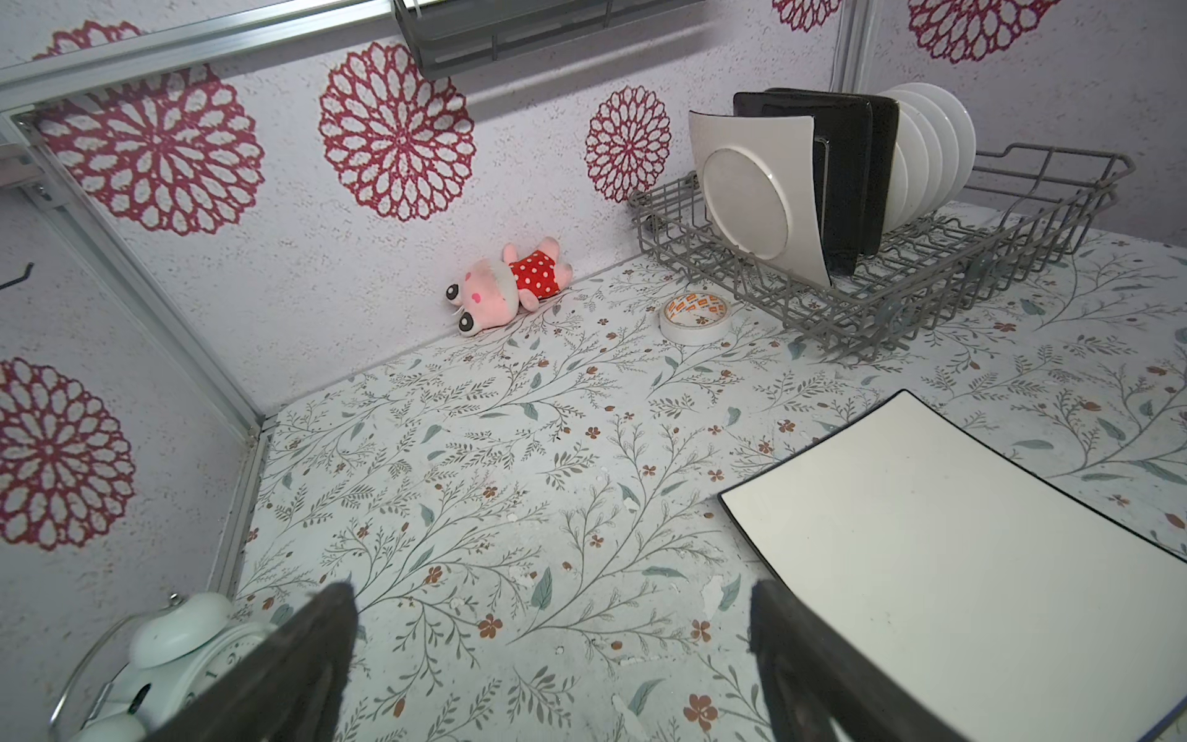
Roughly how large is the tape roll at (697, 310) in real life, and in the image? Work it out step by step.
True span ≈ 8.9 cm
Edge pixels: (658, 318), (727, 318)
Span in the image = 727 - 658 = 69 px
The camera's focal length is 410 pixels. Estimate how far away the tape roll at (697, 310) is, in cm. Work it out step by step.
Depth = focal length × true span / span in the image = 410 × 8.9 / 69 = 52.9 cm
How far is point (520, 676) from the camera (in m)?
0.309
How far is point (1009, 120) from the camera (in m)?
0.630
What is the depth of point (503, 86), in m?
0.611
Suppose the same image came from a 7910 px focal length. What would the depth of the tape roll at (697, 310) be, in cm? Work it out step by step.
Depth = focal length × true span / span in the image = 7910 × 8.9 / 69 = 1020.3 cm
